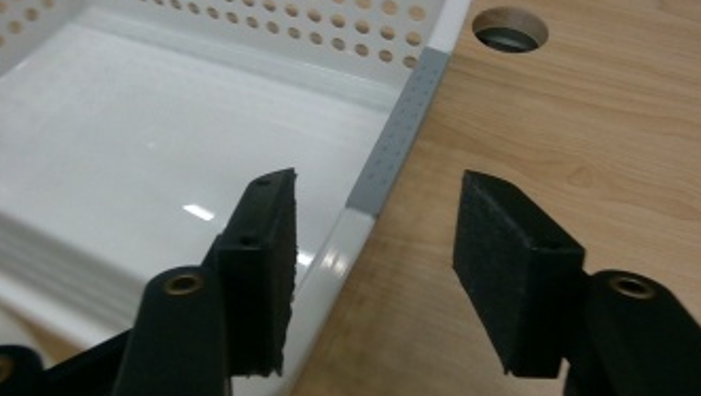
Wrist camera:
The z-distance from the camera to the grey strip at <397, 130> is 0.16 m.
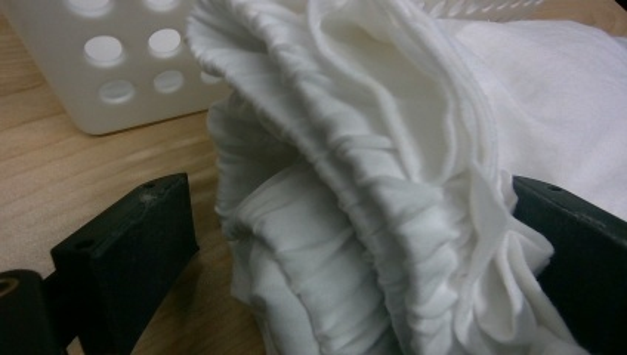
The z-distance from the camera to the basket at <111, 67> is 0.09 m.
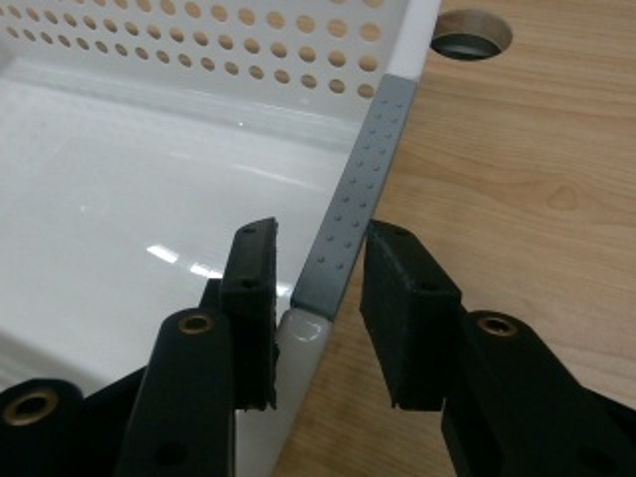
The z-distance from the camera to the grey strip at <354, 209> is 0.10 m.
